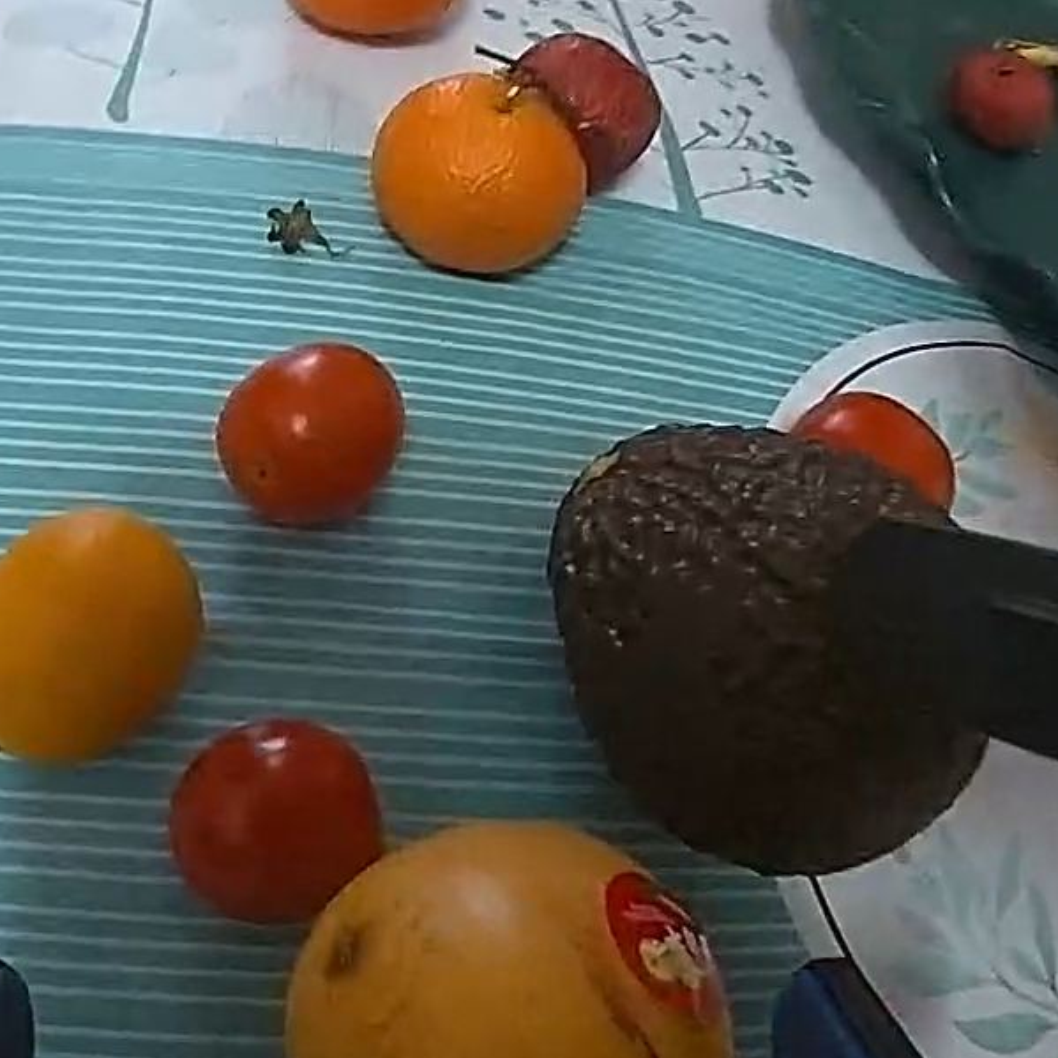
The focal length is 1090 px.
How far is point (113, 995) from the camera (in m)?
0.14
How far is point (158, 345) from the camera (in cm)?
18.3
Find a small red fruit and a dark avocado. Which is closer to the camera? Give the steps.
Small red fruit: pixel (311, 431), depth ≈ 15.7 cm
Dark avocado: pixel (783, 751), depth ≈ 12.6 cm
Compare the depths: 12.6 < 15.7
Closer to the camera: dark avocado
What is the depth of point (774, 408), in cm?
20.6
